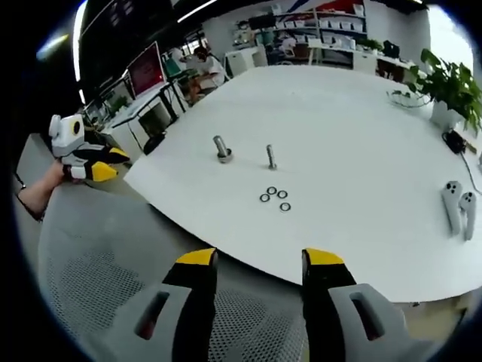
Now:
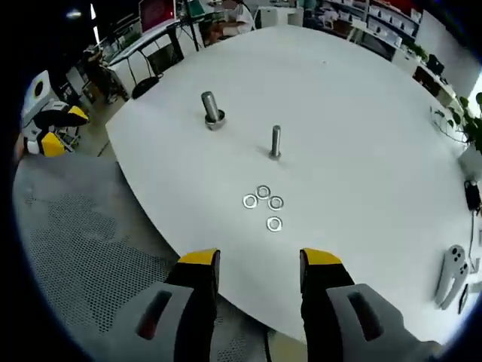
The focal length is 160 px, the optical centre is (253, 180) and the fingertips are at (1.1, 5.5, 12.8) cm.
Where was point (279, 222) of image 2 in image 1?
[287, 206]
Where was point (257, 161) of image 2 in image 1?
[263, 174]
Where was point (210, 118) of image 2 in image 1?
[221, 154]
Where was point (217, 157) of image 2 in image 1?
[233, 178]
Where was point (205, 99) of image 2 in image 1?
[217, 141]
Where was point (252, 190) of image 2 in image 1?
[264, 191]
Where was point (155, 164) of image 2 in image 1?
[186, 195]
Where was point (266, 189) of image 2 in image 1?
[273, 189]
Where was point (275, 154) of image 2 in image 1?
[272, 166]
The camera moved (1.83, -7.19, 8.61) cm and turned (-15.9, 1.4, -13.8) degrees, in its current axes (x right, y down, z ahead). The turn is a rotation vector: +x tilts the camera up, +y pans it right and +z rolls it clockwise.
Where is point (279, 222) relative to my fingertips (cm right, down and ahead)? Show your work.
In image 1: (287, 206)
Lens distortion: small
With the camera's turn undone = (287, 206) rotated by (15.9, -1.4, 13.8) degrees = (281, 168)
Disparity in y = 168 − 222 = -54 px
Pixels from centre = 168 − 180 = -12 px
Depth = (focal length × move down − pixels from centre × move ahead) / disparity = (160 × (-7.19) − (-12) × 8.61) / (-54) = (-1150.4 − (-103.32)) / (-54) = -1047.08 / (-54) = 19.4 cm
Right of the camera = (x − centre x) × depth / focal length = (279 − 253) × 19.4 / 160 = 3.2 cm
Down from the camera = (y − centre y) × depth / focal length = (222 − 180) × 19.4 / 160 = 5.1 cm
From the fingertips = (right, down, depth) − fingertips = (3.2, 5.1, 19.4) − (1.1, 5.5, 12.8) = (2.1, -0.4, 6.6) cm
Between the fingers? no
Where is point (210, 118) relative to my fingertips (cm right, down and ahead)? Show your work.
In image 1: (221, 154)
Lens distortion: too large to triangulate
Depth by eye ≈ 24.5 cm
Right of the camera ≈ -7.2 cm
Down from the camera ≈ -10.4 cm
From the fingertips = (right, down, depth) − fingertips = (-7.2, -10.4, 24.5) − (1.1, 5.5, 12.8) = (-8.3, -15.9, 11.7) cm
Between the fingers? no
